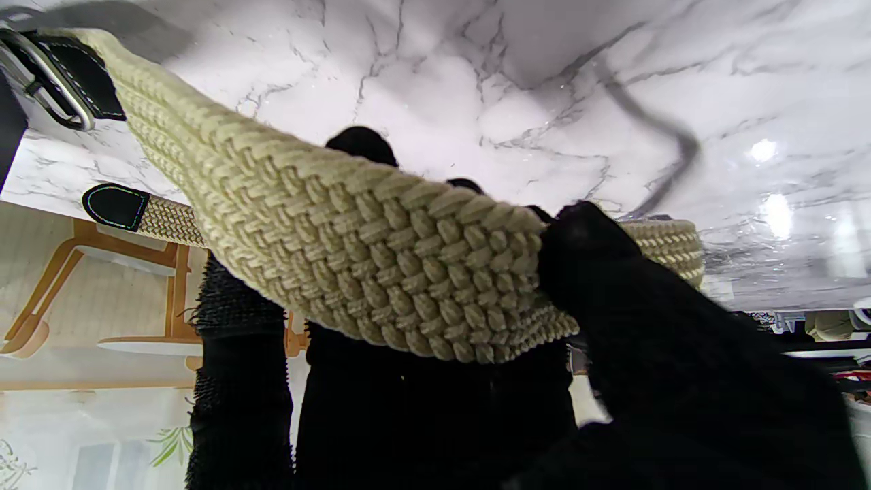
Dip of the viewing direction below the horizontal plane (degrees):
17°
